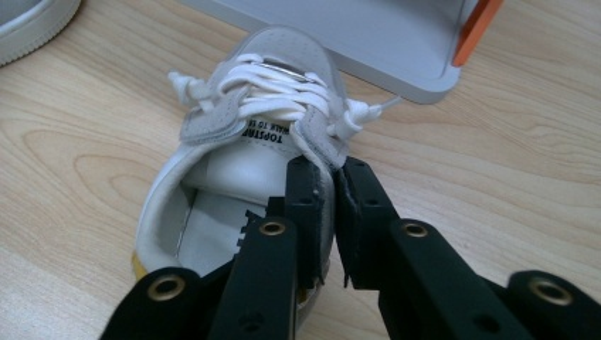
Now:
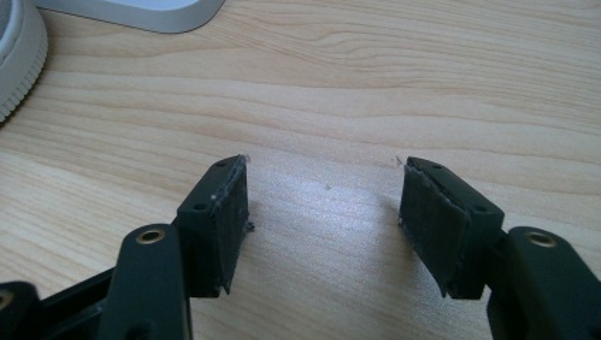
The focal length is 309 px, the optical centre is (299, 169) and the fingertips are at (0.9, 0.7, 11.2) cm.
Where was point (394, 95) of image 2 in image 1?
[589, 190]
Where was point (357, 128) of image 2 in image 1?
[569, 214]
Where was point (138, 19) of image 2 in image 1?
[401, 89]
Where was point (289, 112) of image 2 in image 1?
[522, 193]
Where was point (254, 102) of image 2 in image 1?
[496, 180]
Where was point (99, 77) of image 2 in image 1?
[378, 136]
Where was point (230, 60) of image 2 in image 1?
[470, 138]
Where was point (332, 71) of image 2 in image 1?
[543, 162]
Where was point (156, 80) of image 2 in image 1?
[422, 147]
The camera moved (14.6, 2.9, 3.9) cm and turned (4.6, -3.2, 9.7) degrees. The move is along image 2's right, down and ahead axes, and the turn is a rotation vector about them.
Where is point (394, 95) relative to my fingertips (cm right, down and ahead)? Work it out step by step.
Same point in image 1: (589, 190)
Lens distortion: small
Without the rotation = (589, 190) rotated by (-4.6, 3.2, -9.7) degrees = (625, 163)
Disparity in x = 625 - 394 = 231 px
Pixels from centre = 625 - 299 = 326 px
Depth = (focal length * move right - pixels from centre * move ahead) / disparity = (309 * 14.6 - 326 * 3.9) / 231 = (4511.4 - 1271.4) / 231 = 3240 / 231 = 14.0 cm
Right of the camera = (x - centre x) * depth / focal length = (394 - 299) * 14.0 / 309 = 4.3 cm
Down from the camera = (y - centre y) * depth / focal length = (95 - 169) * 14.0 / 309 = -3.4 cm
From the fingertips = (right, down, depth) - fingertips = (4.3, -3.4, 14.0) - (0.9, 0.7, 11.2) = (3.4, -4.1, 2.8) cm
If I closed now, would that point be between the fingertips? no
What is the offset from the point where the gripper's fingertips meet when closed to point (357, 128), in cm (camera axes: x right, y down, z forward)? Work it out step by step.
Same point in image 1: (569, 214)
Lens distortion: small
Without the rotation = (569, 214) rotated by (-4.6, 3.2, -9.7) degrees = (610, 192)
Disparity in x = 610 - 357 = 253 px
Pixels from centre = 610 - 299 = 311 px
Depth = (focal length * move right - pixels from centre * move ahead) / disparity = (309 * 14.6 - 311 * 3.9) / 253 = (4511.4 - 1212.9) / 253 = 3298.5 / 253 = 13.0 cm
Right of the camera = (x - centre x) * depth / focal length = (357 - 299) * 13.0 / 309 = 2.4 cm
Down from the camera = (y - centre y) * depth / focal length = (128 - 169) * 13.0 / 309 = -1.7 cm
From the fingertips = (right, down, depth) - fingertips = (2.4, -1.7, 13.0) - (0.9, 0.7, 11.2) = (1.5, -2.4, 1.8) cm
If I closed now, would that point be between the fingertips? no
